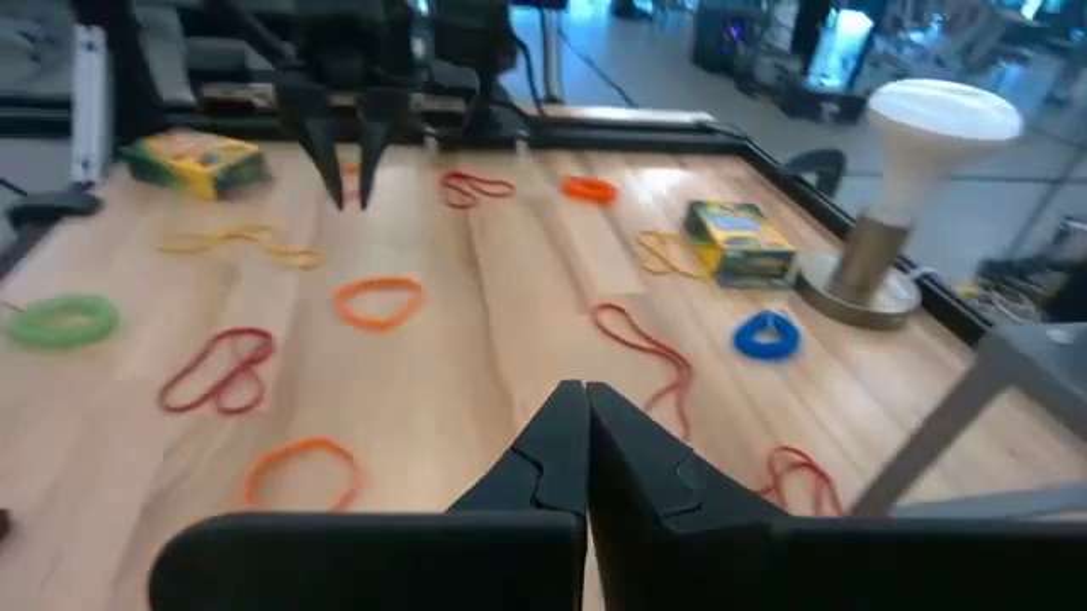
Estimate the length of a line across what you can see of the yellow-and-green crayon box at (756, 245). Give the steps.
Physical span ≈ 8.9 cm
Edges: (692, 242), (794, 248)
Apparent span = √((794 − 692)² + (248 − 242)²) = 102 px
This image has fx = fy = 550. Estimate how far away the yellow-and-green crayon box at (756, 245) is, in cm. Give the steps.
Distance = focal length × physical span / apparent span = 550 × 8.9 / 102 = 48.0 cm
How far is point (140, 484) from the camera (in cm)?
27.1
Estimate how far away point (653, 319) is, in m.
0.429
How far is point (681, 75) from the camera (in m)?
4.307
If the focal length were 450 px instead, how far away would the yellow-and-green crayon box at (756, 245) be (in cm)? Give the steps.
Distance = focal length × physical span / apparent span = 450 × 8.9 / 102 = 39.3 cm
